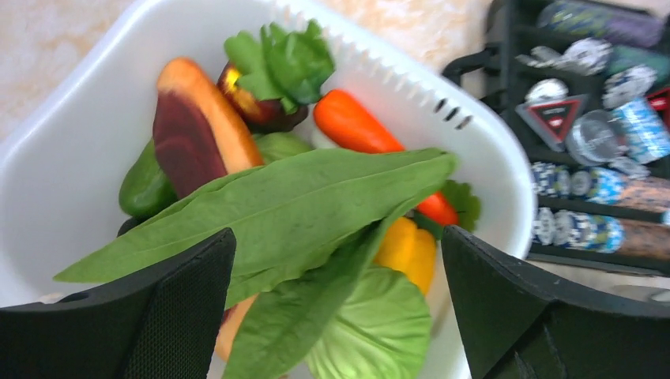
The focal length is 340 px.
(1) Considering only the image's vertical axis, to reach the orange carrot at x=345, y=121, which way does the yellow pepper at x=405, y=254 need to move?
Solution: up
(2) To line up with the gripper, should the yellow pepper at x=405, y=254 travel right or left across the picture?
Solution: left
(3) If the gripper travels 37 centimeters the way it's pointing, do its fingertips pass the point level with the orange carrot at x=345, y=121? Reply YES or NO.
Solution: YES
